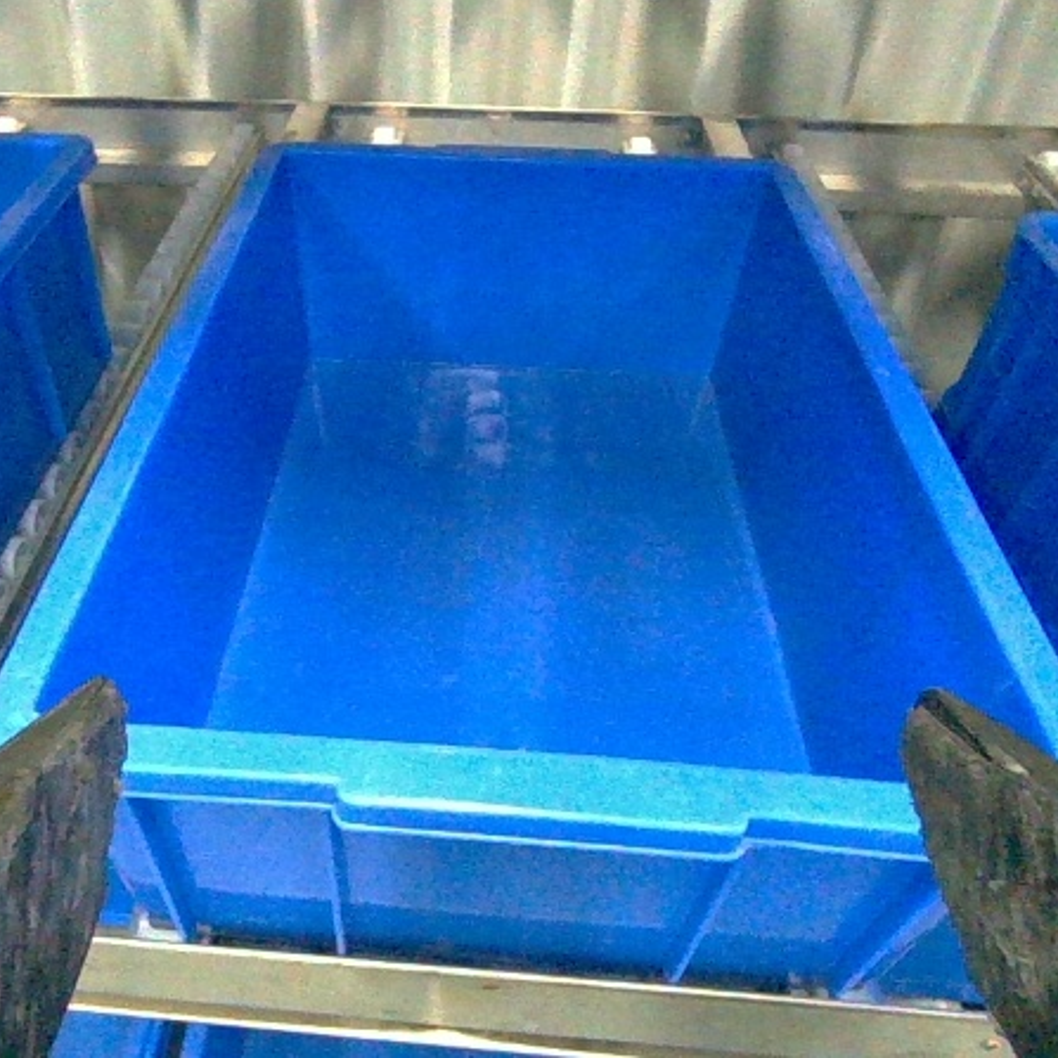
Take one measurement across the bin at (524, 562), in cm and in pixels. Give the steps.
Actual span ~ 35.4 cm
Edges: (76, 517), (1020, 596)
Span in the image = sqrt((1020 - 76)**2 + (596 - 517)**2) = 947 px
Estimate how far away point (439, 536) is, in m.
0.61
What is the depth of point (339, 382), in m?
0.74
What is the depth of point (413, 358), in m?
0.76
